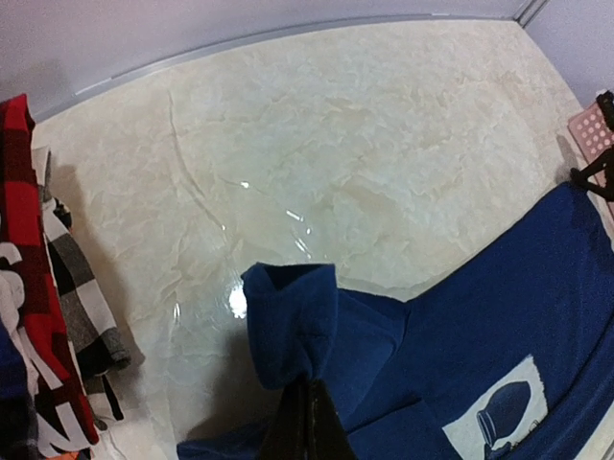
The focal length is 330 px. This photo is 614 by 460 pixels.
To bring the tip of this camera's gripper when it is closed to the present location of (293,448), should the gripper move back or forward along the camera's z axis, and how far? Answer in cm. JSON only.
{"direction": "back", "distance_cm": 3.5}

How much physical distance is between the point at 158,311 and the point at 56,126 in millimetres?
219

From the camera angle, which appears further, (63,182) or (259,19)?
(259,19)

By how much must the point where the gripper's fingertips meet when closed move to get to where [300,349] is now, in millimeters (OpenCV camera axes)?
(-1, -14, 3)

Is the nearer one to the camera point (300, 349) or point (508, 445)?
point (300, 349)

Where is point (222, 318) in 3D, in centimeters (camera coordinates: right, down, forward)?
(-6.3, 7.1, 23.6)

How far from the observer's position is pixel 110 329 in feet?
0.594

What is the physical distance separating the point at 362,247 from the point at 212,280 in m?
0.126

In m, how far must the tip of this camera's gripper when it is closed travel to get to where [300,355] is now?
0.013

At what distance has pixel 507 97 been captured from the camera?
38.3cm

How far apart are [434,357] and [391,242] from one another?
0.358 ft

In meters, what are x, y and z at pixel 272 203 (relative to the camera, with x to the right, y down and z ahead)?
(-0.026, -0.018, 0.271)

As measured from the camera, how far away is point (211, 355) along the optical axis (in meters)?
0.226

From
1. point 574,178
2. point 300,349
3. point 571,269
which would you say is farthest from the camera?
point 574,178

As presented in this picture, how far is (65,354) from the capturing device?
135 mm

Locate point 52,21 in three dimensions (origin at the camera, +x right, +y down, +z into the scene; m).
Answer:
(-0.225, -0.181, 0.191)

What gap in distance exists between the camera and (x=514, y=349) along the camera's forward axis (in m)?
0.267

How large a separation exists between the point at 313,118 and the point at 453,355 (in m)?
0.257

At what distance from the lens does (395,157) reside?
30.8cm

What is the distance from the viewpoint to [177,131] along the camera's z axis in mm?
275

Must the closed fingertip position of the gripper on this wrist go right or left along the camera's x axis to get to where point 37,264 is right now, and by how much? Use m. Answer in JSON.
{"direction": "left", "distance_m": 0.144}

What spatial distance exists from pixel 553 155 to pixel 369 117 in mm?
295

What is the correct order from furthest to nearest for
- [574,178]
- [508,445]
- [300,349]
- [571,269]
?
[574,178] > [571,269] > [508,445] > [300,349]

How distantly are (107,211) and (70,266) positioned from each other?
75mm

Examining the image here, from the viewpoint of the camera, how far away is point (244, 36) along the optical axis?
1.074 feet

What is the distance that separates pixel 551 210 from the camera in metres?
0.331

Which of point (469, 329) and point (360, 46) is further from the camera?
point (360, 46)
